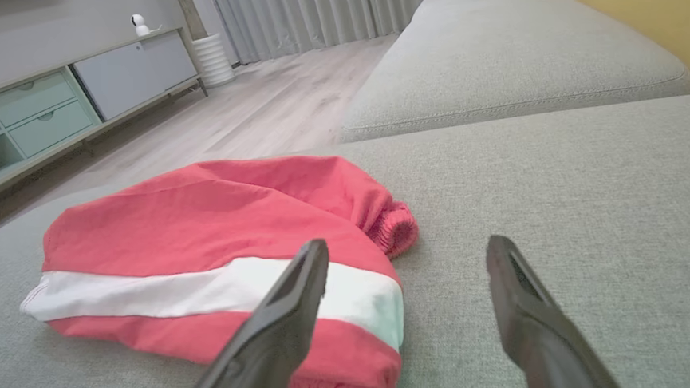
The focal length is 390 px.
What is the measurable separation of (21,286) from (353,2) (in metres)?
3.595

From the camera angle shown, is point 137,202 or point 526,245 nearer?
point 526,245

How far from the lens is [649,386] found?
0.132 meters

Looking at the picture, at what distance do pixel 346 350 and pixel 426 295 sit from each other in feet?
0.231

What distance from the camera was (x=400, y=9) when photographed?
3.419 meters

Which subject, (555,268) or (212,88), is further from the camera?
(212,88)

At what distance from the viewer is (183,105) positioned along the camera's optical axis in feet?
9.942

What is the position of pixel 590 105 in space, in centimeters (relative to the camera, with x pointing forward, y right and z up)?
(50.7, 33.8, 12.3)

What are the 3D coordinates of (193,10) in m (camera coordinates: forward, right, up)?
(3.292, -1.153, 1.408)

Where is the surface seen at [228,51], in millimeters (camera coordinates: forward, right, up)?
(3943, -1070, 1324)

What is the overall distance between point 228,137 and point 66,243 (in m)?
1.769

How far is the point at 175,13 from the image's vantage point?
3.262 meters

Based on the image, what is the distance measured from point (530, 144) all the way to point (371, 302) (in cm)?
22.8

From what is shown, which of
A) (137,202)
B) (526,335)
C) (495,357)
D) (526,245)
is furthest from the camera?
(137,202)

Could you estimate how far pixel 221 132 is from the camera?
2108mm

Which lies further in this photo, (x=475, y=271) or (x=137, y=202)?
(x=137, y=202)

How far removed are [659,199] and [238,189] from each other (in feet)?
0.872

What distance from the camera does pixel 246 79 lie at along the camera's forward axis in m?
3.294

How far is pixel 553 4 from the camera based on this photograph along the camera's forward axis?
3.040ft

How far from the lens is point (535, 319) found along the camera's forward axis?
7.3cm

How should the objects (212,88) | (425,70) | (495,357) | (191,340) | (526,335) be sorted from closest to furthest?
(526,335) < (495,357) < (191,340) < (425,70) < (212,88)

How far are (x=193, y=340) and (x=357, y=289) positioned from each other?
83 mm

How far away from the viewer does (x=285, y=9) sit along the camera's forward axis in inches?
145.54
